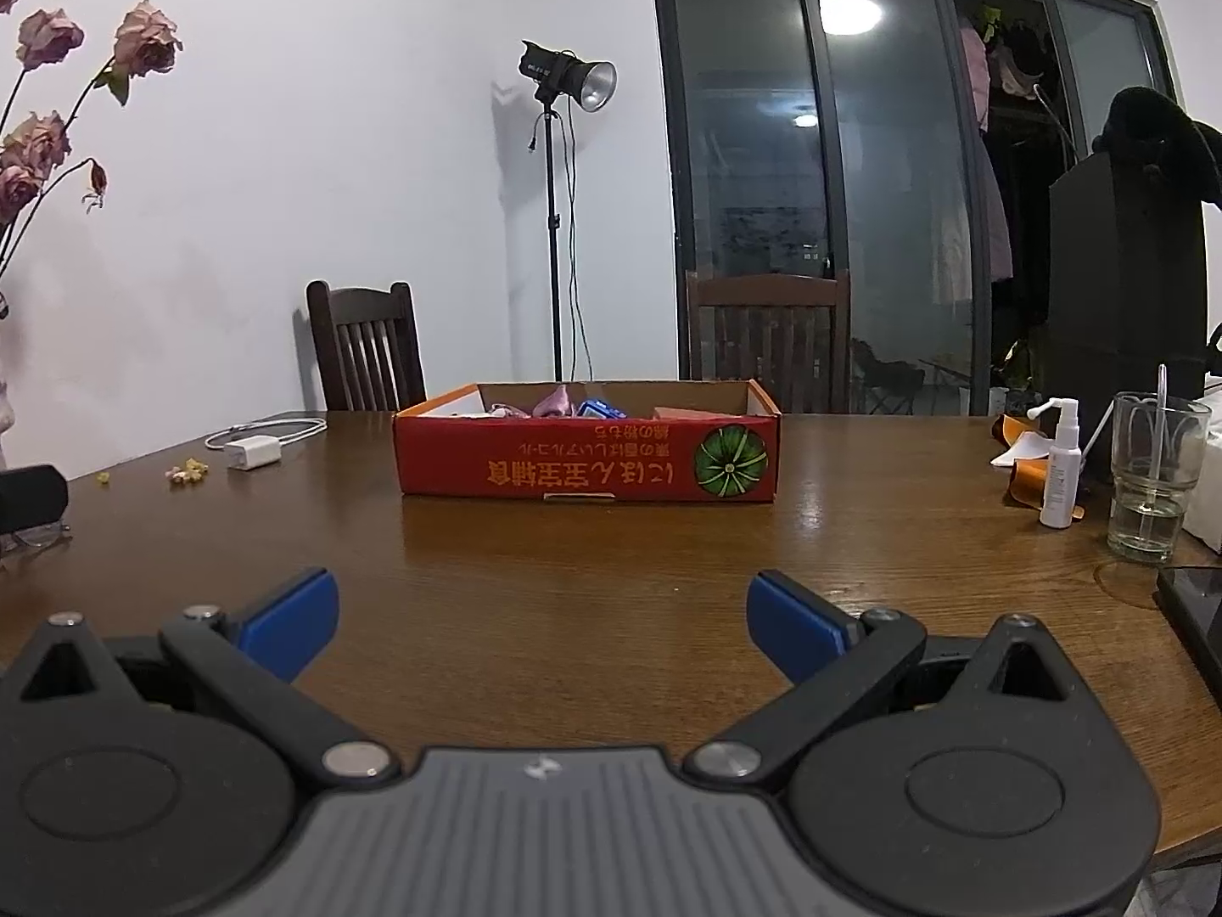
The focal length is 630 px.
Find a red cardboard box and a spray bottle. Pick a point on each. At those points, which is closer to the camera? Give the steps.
Red cardboard box: at (451, 451), depth ≈ 53.7 cm
Spray bottle: at (1063, 458), depth ≈ 35.2 cm
Depths: 35.2 < 53.7
Closer to the camera: spray bottle
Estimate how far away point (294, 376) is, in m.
1.132
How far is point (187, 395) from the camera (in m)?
0.868
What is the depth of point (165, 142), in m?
0.762
